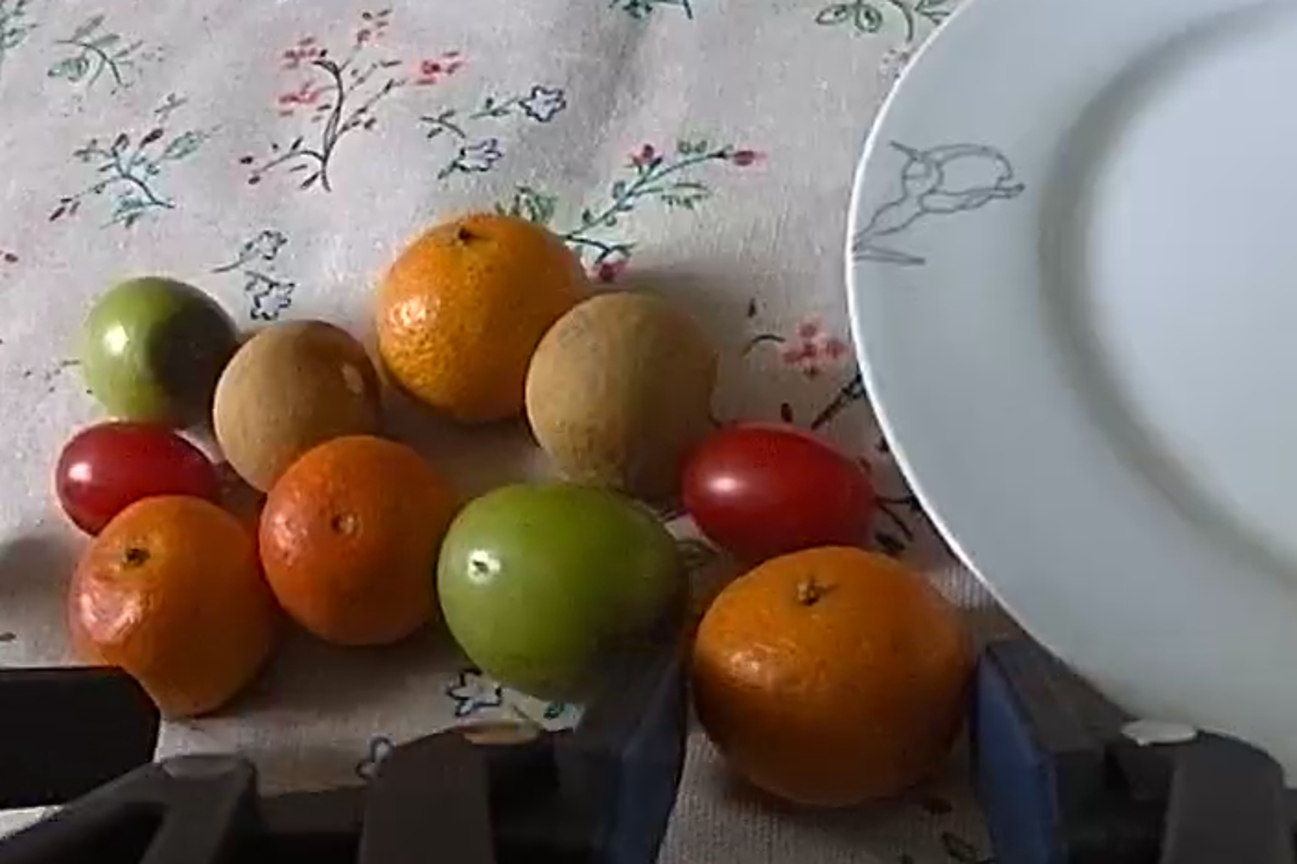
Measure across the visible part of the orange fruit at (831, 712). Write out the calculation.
Actual size ~ 2.8 cm
Opposite edges: (831, 546), (831, 805)
Size in the image = 805 - 546 = 259 px
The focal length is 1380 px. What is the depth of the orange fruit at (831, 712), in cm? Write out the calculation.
Distance = focal length * actual size / size in the image = 1380 * 2.8 / 259 = 14.9 cm
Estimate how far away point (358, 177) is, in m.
0.262
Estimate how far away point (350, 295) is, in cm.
24.0
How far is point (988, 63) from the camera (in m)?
0.239
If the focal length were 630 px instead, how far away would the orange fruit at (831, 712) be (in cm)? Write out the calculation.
Distance = focal length * actual size / size in the image = 630 * 2.8 / 259 = 6.8 cm
